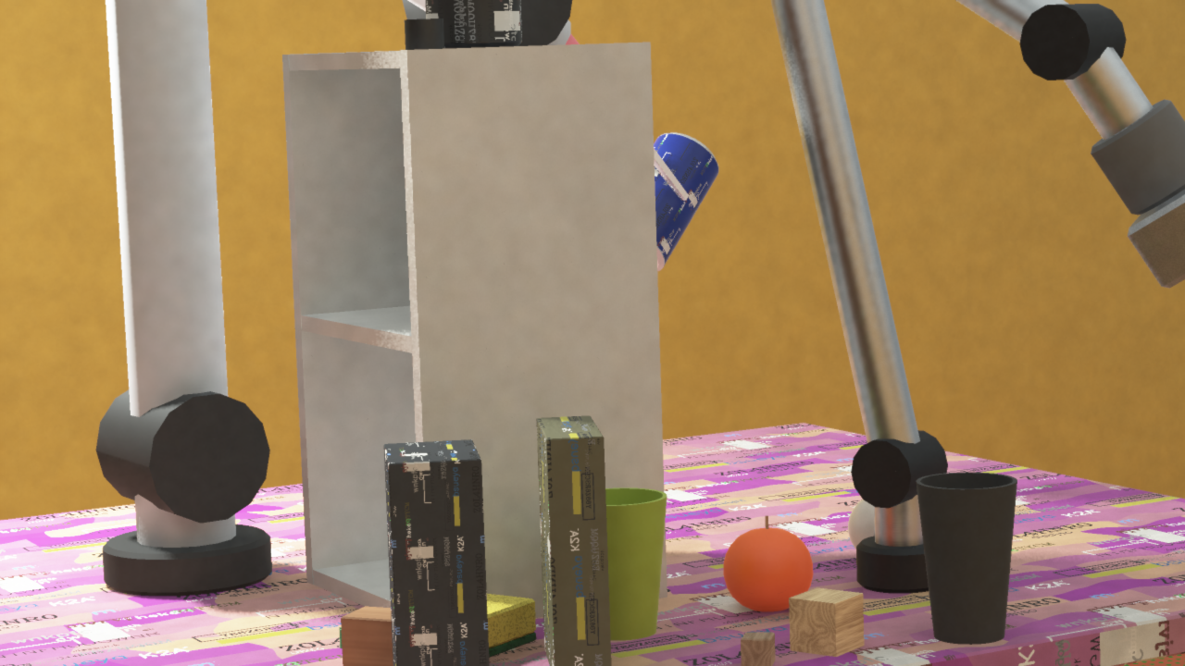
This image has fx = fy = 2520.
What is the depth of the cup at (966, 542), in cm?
187.5
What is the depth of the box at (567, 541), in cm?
179.5
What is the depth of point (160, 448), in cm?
202.0
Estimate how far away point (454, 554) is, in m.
1.65
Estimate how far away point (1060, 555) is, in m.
2.08
